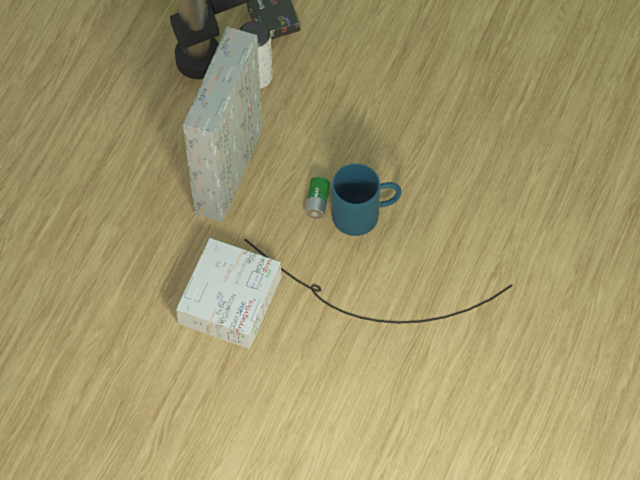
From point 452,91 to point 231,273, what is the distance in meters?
0.523

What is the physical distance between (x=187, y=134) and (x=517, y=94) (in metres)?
0.635

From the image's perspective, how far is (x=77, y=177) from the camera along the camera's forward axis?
303.7cm

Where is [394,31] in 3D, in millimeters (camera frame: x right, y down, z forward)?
(129, -360, 3170)

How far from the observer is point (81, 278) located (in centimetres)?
295.0

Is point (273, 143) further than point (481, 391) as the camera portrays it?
Yes

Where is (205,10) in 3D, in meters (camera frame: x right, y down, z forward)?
(-0.186, -0.374, 2.991)

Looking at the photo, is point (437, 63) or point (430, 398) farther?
point (437, 63)

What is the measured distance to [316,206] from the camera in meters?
2.973

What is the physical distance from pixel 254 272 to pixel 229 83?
1.012ft

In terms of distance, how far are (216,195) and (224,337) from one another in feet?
0.744

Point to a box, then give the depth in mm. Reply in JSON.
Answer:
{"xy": [224, 124], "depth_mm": 2797}

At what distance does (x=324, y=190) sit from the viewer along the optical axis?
2.990 m

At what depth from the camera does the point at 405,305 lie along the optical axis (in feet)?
9.599

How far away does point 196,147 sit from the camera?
280.4 centimetres

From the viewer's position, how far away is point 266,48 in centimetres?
301.8

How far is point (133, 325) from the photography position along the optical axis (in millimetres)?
2911

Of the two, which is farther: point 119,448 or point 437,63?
point 437,63
